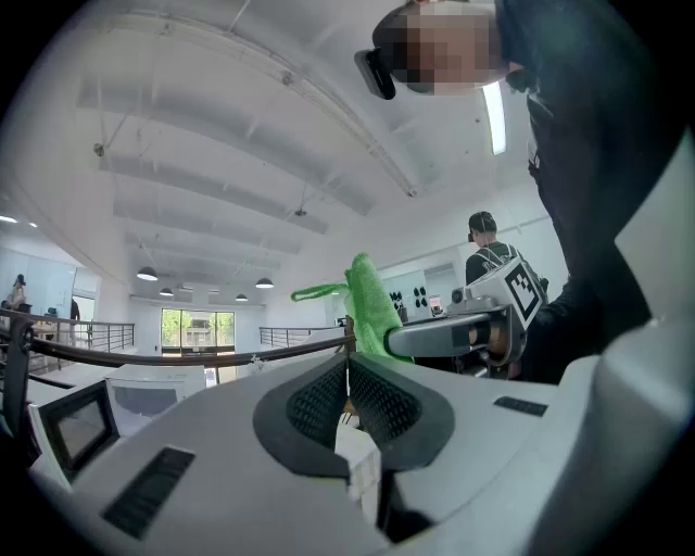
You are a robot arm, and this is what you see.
In this image, the depth of the green cloth at (369, 310) is roughly 0.5ft.
Comparing the point at (465, 212) with the point at (342, 238), the object at greater depth is the point at (342, 238).
The camera depth at the point at (223, 180) is 7.8ft.
The point at (197, 240) sits 11.4ft from the camera.
Relative to the camera, the point at (336, 265) sits at a depth of 13.3ft.
Relative to the camera, the point at (425, 230) sits at a depth of 9.2ft.
